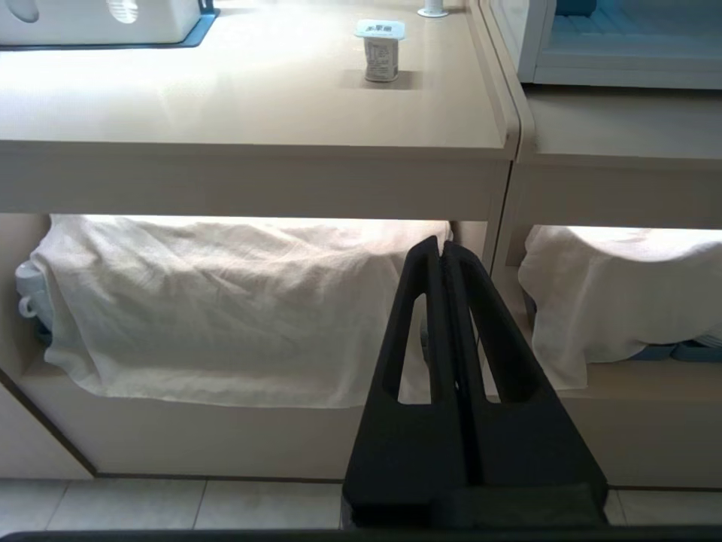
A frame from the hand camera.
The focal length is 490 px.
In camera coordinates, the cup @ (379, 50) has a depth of 62 centimetres.
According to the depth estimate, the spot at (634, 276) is 76 centimetres from the camera.
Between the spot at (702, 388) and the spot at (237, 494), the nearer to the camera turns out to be the spot at (702, 388).
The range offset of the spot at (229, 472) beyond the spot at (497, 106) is 59 centimetres.
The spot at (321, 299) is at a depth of 84 centimetres.
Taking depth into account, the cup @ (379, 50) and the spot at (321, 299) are 40 centimetres apart.
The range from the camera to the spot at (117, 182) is 58 centimetres.
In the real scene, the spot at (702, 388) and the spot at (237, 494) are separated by 101 centimetres, point to point.
